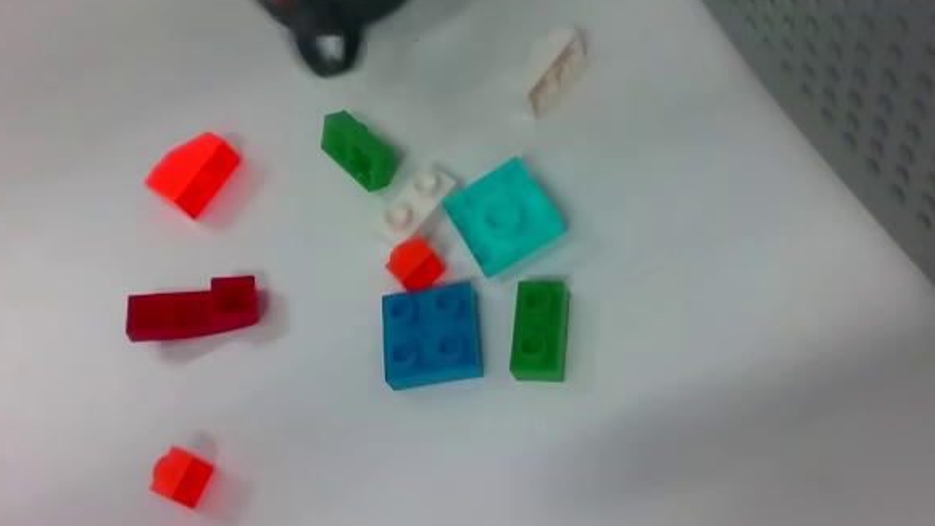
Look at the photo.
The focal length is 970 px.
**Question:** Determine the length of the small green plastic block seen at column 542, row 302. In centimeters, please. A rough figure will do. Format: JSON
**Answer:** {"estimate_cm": 3}

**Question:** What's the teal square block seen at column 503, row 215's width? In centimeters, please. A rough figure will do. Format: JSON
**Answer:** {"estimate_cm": 3}

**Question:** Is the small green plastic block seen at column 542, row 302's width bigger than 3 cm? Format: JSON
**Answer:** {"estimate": false}

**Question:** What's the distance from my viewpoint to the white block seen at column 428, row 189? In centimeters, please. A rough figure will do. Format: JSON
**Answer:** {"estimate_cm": 35}

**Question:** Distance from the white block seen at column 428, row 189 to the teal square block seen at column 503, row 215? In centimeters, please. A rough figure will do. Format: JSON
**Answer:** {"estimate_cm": 3}

